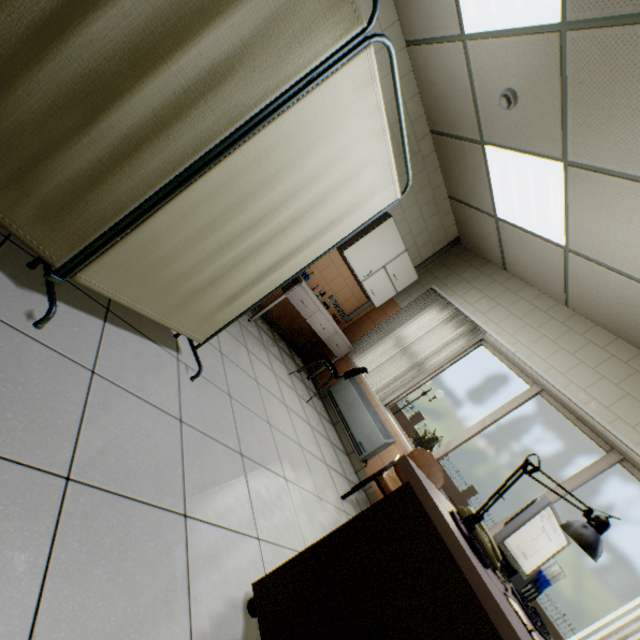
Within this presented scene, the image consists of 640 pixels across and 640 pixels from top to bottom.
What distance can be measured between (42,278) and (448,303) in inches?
189

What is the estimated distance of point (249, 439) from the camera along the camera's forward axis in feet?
7.52

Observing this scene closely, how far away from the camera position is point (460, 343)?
15.1 ft

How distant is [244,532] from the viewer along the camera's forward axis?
5.35ft

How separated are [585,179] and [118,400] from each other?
3716mm

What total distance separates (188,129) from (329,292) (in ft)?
13.6

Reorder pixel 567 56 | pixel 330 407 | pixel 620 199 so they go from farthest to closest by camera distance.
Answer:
pixel 330 407 > pixel 620 199 > pixel 567 56

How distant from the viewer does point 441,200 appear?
5.17 meters

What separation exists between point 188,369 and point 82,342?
739 millimetres

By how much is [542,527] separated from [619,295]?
2696 millimetres

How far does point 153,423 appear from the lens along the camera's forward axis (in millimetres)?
1553

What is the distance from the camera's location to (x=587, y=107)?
2.52m

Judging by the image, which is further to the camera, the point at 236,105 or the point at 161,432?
the point at 161,432

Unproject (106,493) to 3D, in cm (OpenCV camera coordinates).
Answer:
(-71, 58, 113)

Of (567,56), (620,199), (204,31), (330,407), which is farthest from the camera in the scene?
(330,407)

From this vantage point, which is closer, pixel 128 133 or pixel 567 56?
pixel 128 133

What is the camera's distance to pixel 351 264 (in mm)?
4731

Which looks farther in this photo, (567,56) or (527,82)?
(527,82)

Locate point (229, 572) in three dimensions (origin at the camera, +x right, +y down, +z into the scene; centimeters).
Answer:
(-37, 104, 138)

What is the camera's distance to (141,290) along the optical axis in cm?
166

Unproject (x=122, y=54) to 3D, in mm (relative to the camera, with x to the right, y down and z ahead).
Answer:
(-653, -879, 1149)

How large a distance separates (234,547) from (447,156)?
477cm

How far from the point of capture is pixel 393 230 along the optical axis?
4.66 meters
